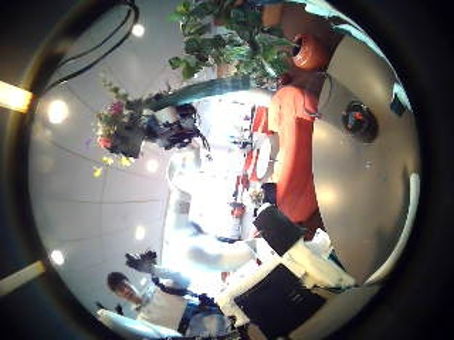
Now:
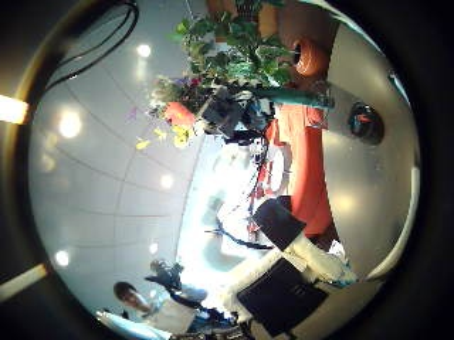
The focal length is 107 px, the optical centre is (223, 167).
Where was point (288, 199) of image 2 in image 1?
[274, 186]
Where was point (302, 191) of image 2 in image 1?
[288, 180]
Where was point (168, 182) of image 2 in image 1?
[153, 166]
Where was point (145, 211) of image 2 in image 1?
[131, 197]
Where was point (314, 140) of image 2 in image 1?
[303, 131]
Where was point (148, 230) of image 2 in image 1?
[134, 216]
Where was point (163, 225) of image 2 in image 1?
[150, 211]
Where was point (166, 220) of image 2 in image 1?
[152, 205]
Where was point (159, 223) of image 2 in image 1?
[145, 208]
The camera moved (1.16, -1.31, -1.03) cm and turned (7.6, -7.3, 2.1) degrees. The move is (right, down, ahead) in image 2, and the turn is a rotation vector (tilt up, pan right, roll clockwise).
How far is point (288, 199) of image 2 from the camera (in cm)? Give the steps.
Same point in image 1: (274, 186)
Lens distortion: too large to triangulate
Estimated depth ≈ 101.8 cm
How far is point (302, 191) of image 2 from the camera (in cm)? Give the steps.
Same point in image 1: (288, 180)
Lens distortion: too large to triangulate
Estimated depth ≈ 80.1 cm
